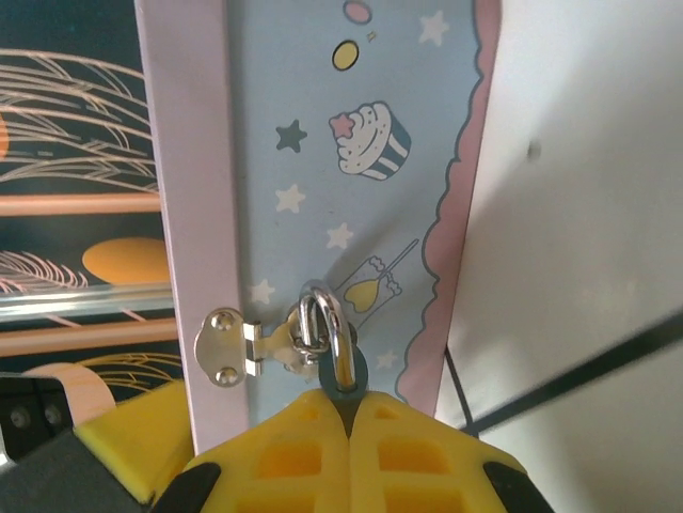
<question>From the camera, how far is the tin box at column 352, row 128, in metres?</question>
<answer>0.098 m</answer>
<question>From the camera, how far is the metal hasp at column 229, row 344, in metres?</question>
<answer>0.113 m</answer>
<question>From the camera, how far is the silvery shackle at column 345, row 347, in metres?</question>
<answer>0.096 m</answer>
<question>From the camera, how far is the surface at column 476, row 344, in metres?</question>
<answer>0.112 m</answer>
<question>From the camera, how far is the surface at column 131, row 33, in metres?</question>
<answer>0.427 m</answer>
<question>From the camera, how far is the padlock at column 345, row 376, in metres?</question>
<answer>0.095 m</answer>
